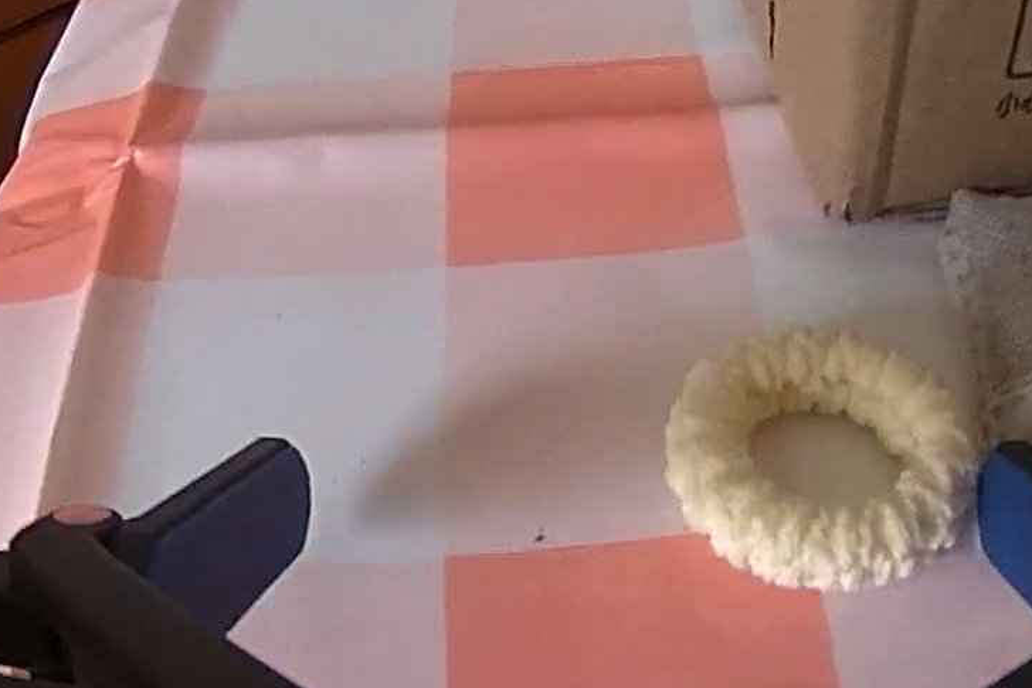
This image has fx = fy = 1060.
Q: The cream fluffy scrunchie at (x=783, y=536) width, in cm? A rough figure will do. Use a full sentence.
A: The breadth of the cream fluffy scrunchie at (x=783, y=536) is about 5 cm.
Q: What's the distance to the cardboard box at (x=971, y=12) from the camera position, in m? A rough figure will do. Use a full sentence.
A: The cardboard box at (x=971, y=12) sits 0.16 m from the camera.
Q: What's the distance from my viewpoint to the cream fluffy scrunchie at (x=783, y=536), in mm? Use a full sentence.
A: The cream fluffy scrunchie at (x=783, y=536) lies at roughly 145 mm from the camera.
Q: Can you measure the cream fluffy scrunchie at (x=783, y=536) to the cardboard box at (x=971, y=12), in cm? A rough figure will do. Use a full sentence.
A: The segment joining the cream fluffy scrunchie at (x=783, y=536) and the cardboard box at (x=971, y=12) has a length of 8 cm.
